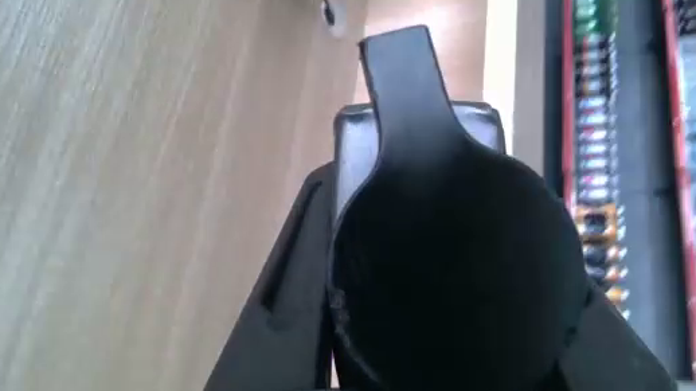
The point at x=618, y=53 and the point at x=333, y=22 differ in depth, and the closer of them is the point at x=333, y=22.
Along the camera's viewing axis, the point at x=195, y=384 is 405mm out.
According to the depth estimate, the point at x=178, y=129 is 390mm from the camera.
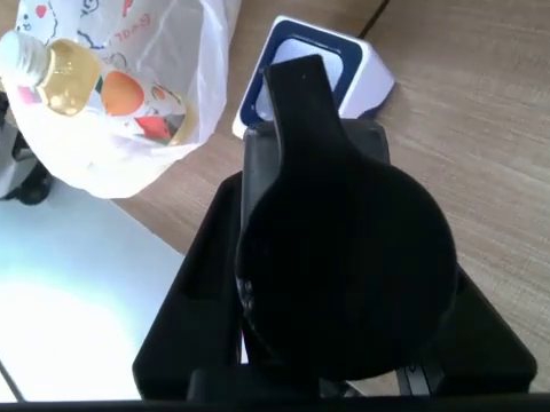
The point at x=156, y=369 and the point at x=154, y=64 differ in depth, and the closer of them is the point at x=156, y=369.
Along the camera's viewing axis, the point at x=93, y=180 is 375mm out.
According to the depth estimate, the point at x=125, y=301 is 1400mm from the camera.
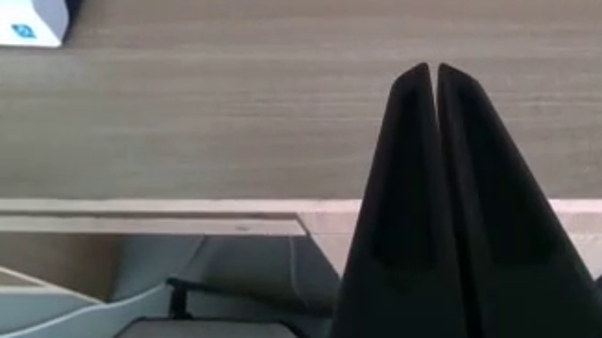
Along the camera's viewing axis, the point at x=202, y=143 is 484mm out.
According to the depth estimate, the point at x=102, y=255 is 1196mm from the camera.
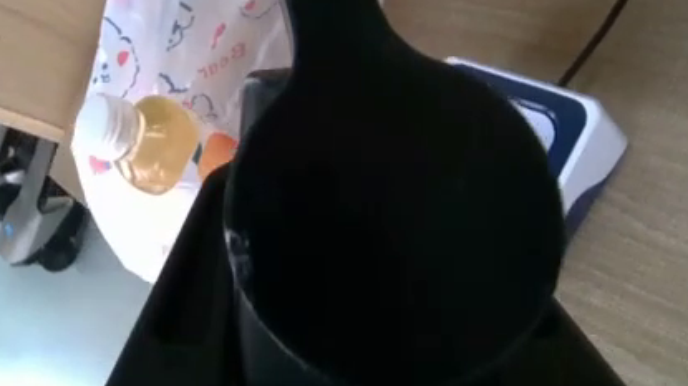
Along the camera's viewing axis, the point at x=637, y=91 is 328mm out.
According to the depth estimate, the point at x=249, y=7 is 487mm from the camera.
